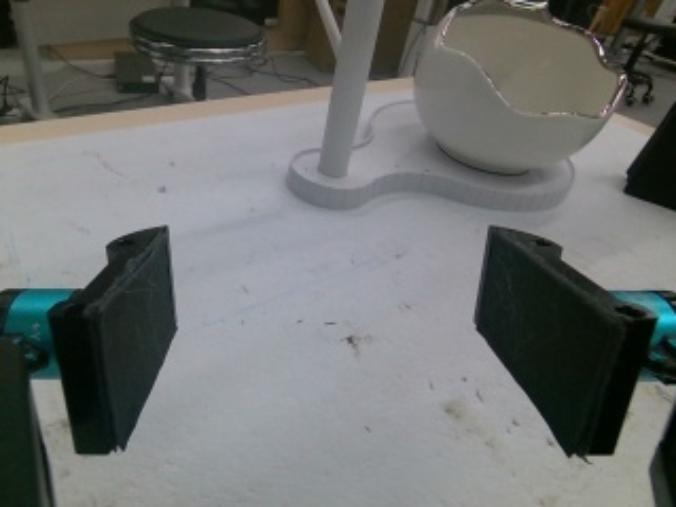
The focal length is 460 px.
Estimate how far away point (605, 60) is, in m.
0.33
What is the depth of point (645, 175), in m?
0.36
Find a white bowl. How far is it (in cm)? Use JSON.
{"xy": [518, 85], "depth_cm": 36.6}
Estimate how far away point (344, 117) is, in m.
0.28
